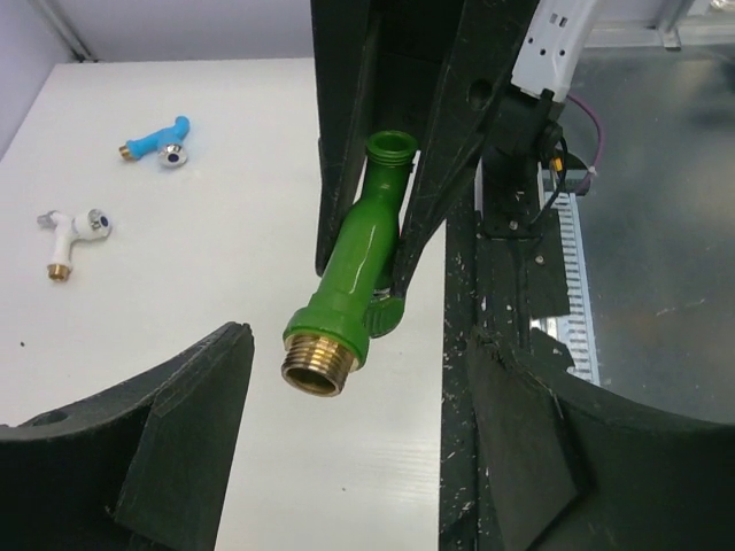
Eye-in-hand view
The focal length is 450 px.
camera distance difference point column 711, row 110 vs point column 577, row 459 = 54.6 cm
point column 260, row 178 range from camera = 63.7 cm
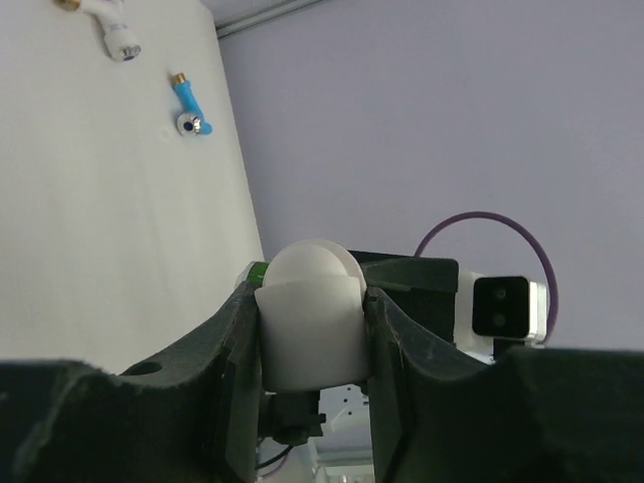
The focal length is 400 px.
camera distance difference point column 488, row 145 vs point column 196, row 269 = 19.1 cm
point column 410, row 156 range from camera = 82.9 cm
